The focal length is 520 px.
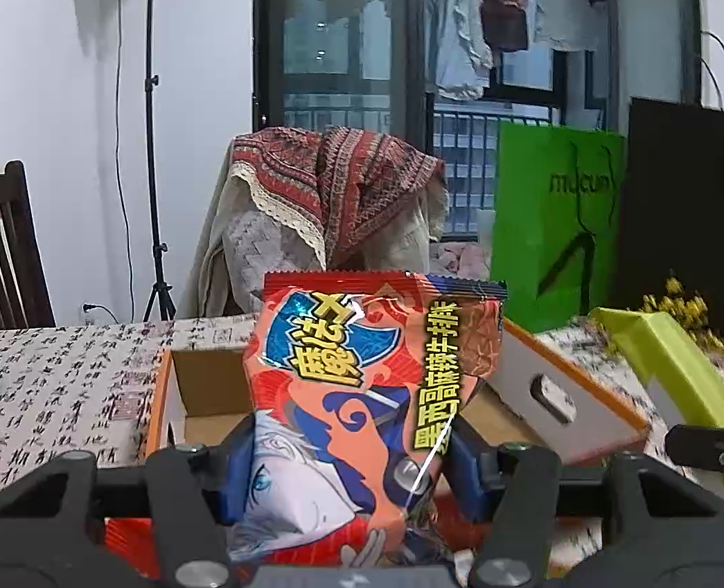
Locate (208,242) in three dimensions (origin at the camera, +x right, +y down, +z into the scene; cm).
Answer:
(-38.2, -13.0, 124.8)

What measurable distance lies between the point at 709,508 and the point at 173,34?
6.298 feet

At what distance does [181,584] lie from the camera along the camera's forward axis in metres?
0.06

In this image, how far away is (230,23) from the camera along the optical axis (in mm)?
1668

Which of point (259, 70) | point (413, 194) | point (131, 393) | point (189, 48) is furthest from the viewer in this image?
point (259, 70)

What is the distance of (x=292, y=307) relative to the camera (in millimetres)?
180

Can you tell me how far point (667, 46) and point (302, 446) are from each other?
9.963 ft

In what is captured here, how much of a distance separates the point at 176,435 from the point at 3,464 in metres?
0.17

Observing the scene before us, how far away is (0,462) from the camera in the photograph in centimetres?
35.6

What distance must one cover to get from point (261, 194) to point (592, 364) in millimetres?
856

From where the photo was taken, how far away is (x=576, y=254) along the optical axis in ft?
2.15

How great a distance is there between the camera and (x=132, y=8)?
1.44 metres

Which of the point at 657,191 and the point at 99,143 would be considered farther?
the point at 99,143

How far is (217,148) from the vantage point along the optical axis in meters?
1.77

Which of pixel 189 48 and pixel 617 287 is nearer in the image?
pixel 617 287

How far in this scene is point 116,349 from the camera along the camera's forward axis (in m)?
0.60

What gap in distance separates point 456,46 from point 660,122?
212.7cm

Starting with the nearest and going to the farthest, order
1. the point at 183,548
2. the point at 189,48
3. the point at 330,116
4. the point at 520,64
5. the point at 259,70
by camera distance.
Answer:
the point at 183,548
the point at 189,48
the point at 259,70
the point at 330,116
the point at 520,64

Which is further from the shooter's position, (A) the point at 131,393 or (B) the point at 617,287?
(B) the point at 617,287

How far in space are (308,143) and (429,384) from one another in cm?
117.5

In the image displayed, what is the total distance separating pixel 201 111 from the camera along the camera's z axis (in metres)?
1.70

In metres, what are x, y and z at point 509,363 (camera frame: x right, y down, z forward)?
(0.145, 0.068, 0.492)

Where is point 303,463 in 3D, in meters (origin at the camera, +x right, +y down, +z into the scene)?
(-0.015, 0.043, 0.127)
